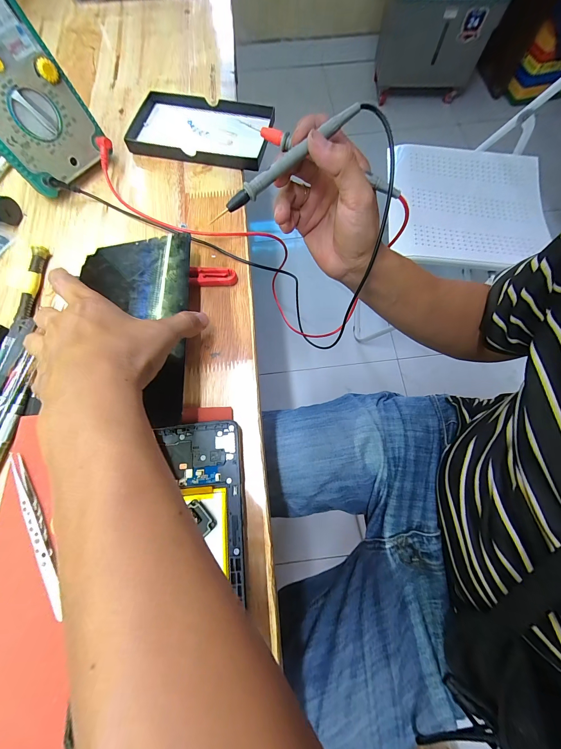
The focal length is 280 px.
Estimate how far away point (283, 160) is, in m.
0.216
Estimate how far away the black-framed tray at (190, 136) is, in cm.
37.4
